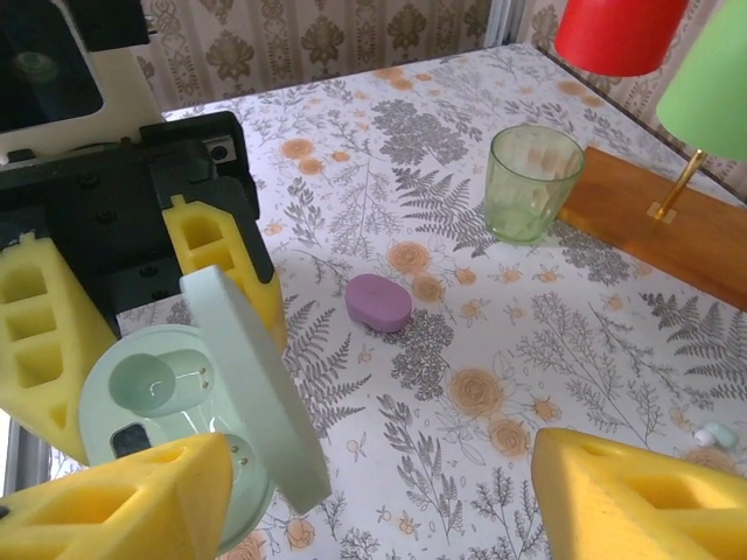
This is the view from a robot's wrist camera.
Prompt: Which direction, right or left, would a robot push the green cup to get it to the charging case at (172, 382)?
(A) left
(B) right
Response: (A) left

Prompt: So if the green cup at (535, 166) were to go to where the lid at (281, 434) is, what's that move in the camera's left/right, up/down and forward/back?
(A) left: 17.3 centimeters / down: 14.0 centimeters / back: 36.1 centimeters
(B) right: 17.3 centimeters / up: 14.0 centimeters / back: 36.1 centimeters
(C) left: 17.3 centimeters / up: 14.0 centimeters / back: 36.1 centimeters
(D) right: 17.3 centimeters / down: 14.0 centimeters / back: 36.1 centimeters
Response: (A) left: 17.3 centimeters / down: 14.0 centimeters / back: 36.1 centimeters

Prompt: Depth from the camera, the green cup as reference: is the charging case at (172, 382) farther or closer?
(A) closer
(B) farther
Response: (A) closer

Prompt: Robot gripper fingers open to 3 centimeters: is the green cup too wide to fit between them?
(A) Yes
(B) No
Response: (A) Yes

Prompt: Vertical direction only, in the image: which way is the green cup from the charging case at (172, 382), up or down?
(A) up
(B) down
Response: (A) up

